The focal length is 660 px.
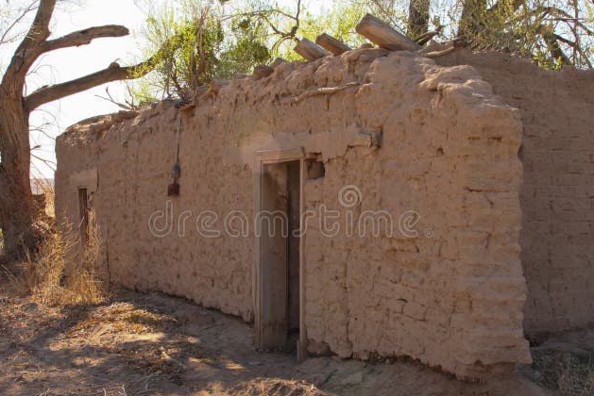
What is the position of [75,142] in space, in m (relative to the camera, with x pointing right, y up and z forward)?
(-3.53, 0.88, 10.45)

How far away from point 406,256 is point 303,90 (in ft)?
6.19

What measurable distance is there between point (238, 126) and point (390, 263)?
258 centimetres

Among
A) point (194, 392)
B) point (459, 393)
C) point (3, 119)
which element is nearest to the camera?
point (459, 393)

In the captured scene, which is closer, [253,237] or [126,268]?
[253,237]

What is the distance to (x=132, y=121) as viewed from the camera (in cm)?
877

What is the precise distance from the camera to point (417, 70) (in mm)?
4533

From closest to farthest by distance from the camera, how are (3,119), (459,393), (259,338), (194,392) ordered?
(459,393)
(194,392)
(259,338)
(3,119)

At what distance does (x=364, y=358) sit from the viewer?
15.6 feet

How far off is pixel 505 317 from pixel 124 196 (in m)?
6.14

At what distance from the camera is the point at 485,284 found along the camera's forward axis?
12.5ft

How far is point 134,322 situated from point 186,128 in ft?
7.34

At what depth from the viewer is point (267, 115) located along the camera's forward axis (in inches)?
234

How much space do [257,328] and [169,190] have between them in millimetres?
2354

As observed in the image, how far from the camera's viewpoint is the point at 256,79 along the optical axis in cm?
626

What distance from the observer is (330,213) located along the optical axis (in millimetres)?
5095

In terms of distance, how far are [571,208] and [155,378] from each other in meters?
3.64

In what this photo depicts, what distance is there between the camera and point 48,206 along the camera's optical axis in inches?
612

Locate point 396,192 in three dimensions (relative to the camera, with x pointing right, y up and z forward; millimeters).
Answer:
(671, 35, 4457)

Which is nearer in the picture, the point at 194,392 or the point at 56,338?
the point at 194,392

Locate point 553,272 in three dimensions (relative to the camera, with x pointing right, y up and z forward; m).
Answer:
(2.05, -0.60, 5.27)

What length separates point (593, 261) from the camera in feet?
17.9
